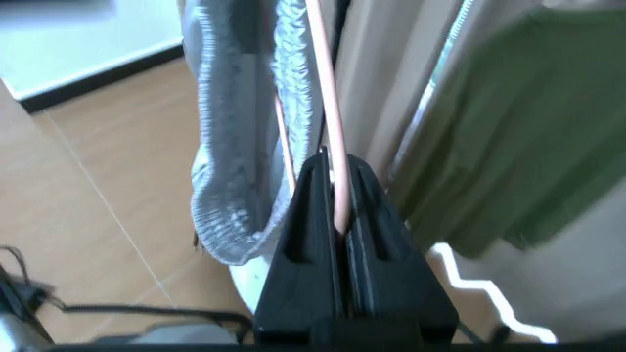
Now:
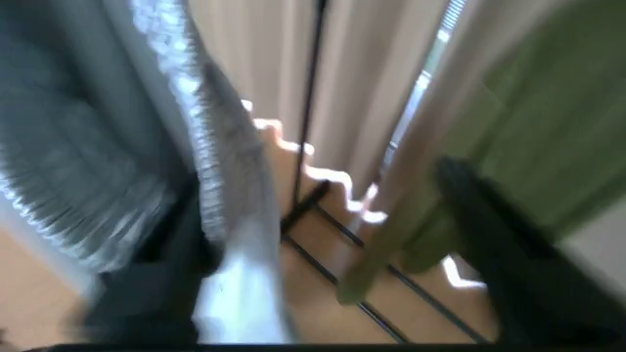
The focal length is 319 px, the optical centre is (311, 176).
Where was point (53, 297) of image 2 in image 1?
[98, 264]
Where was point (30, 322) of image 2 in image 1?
[79, 282]
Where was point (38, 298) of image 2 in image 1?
[86, 263]
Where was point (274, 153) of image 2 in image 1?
hidden
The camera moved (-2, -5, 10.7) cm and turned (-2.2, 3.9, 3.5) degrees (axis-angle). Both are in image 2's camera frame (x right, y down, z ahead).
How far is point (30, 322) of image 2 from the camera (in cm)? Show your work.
Match in image 1: (79, 282)
Lens distortion: small
With the camera's turn undone = (79, 282) rotated by (2.2, -3.9, -3.5) degrees = (54, 289)
Parallax in y = 289 − 322 = -33 px
Pixels from centre = 289 − 176 = 113 px
Depth = (focal length × move down − pixels from centre × move ahead) ÷ parallax = (319 × (-5) − 113 × 10.7) ÷ (-33) = (-1595 − 1209.1) ÷ (-33) = -2804.1 ÷ (-33) = 85.0 cm
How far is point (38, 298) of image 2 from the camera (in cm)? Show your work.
Match in image 1: (86, 263)
Lens distortion: small
With the camera's turn undone = (86, 263) rotated by (2.2, -3.9, -3.5) degrees = (60, 269)
Parallax in y = 269 − 298 = -29 px
Pixels from centre = 269 − 176 = 93 px
Depth = (focal length × move down − pixels from centre × move ahead) ÷ parallax = (319 × (-5) − 93 × 10.7) ÷ (-29) = (-1595 − 995.1) ÷ (-29) = -2590.1 ÷ (-29) = 89.3 cm
